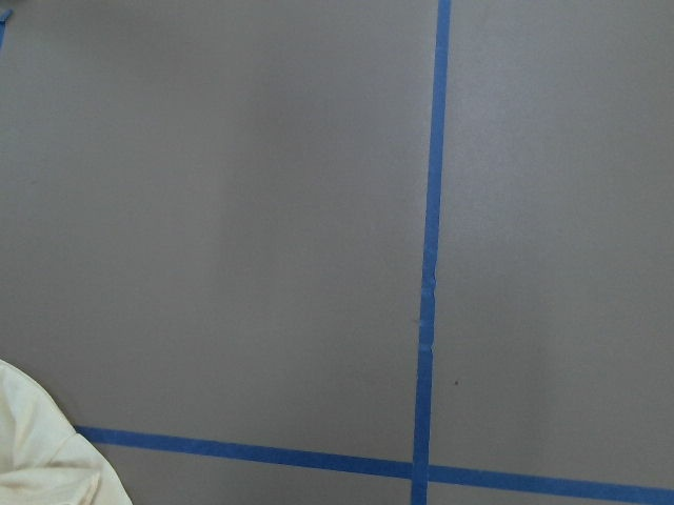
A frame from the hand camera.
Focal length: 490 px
Distance of the spot at pixel (88,173) from the lens? Measure in centimetres. Number only.
Answer: 39.8
I need to know: is the spot at pixel (636,170) nearer the camera than the spot at pixel (27,186) is?
Answer: Yes
Report the depth value at the spot at pixel (14,175). Measure in centimetres. Number only.
Answer: 40.5
I want to know how far the spot at pixel (410,332) is from the camera. Measure in centimetres. Number only.
Answer: 33.5
Estimate depth: the spot at pixel (55,204). Measure in centimetres. Number only.
Answer: 39.4
Tell me if the spot at pixel (151,236) is beyond 18 centimetres from the camera.
Answer: Yes
The spot at pixel (410,332) and the spot at pixel (14,175): distance? Measure in centimetres. Number only.
Answer: 34.9
If you stretched a string from the spot at pixel (55,204) straight to the spot at pixel (151,236), how long would it be? Measure in centimetres. Number only.
Answer: 9.0
